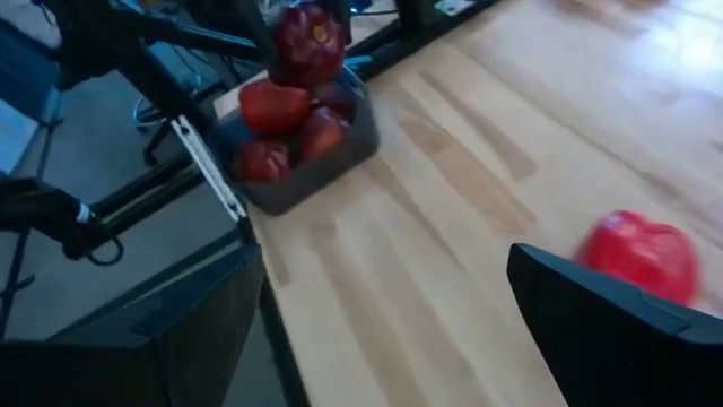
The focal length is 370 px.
### Is it a move to the right to line the TCP up with the dark basket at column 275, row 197?
no

### 490 mm forward along the gripper axis — would that still leave it short of the dark basket?
no

### How far left or right should I steer the arm to line up with the red pepper at column 636, row 249? Report lengths in millimetres.
right by 181 mm

### Estimate how much forward motion is left before the fingertips draw level with the red pepper at column 636, row 249. Report lengths in millimetres.
128 mm

